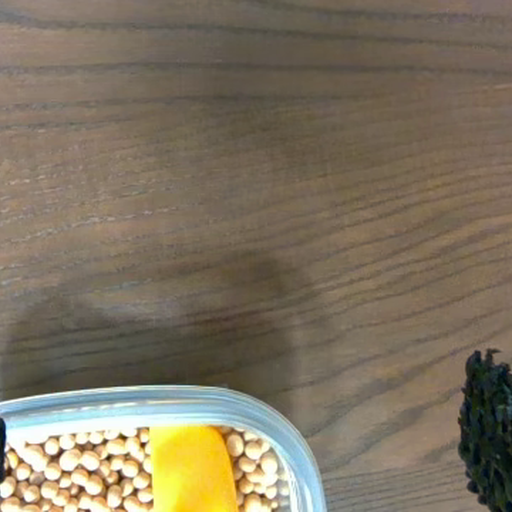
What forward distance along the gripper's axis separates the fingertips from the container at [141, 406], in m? 0.053
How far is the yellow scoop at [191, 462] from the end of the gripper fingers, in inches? 3.4
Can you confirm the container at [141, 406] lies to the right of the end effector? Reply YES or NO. NO
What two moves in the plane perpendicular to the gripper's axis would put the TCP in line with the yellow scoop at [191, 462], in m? left: 0.010 and down: 0.070
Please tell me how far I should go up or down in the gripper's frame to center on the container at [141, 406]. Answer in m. down: 0.045
